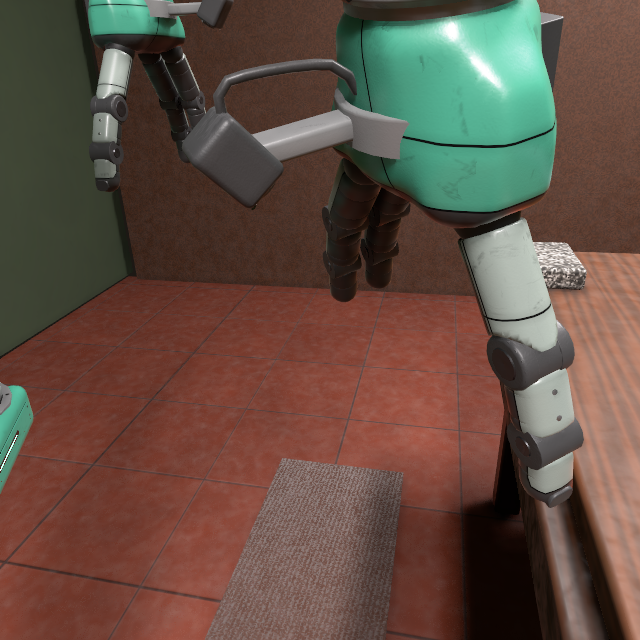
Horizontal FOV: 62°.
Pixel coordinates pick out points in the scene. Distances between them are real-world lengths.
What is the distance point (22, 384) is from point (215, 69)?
2055mm

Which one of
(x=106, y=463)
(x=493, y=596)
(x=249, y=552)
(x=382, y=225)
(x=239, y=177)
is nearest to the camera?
(x=239, y=177)

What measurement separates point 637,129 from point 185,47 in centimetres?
256.4

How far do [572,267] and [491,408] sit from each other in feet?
3.901

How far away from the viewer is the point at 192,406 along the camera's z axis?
2.339 metres

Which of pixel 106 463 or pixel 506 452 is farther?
pixel 106 463

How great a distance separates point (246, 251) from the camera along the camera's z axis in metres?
3.591

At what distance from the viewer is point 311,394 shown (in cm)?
239.8

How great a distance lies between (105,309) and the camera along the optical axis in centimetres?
337.1

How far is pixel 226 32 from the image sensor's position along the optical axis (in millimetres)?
3045

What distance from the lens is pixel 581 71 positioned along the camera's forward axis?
2.757 meters

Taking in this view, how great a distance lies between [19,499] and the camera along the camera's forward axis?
1.847m

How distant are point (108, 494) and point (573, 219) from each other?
2780 mm

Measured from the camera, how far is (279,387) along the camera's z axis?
8.072 ft

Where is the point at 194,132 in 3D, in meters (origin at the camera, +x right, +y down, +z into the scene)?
(-0.037, -0.056, 0.158)

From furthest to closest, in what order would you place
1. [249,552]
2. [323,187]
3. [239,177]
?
[323,187] > [249,552] > [239,177]

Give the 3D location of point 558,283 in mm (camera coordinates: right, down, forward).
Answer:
(536, -82, 1193)

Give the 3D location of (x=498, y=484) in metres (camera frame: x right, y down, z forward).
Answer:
(0.563, 0.519, 1.676)

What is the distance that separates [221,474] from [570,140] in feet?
8.235

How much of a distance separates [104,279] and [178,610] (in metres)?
2.720

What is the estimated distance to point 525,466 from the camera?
7.66 inches

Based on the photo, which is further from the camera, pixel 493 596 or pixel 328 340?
pixel 328 340

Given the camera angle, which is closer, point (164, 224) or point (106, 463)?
point (106, 463)
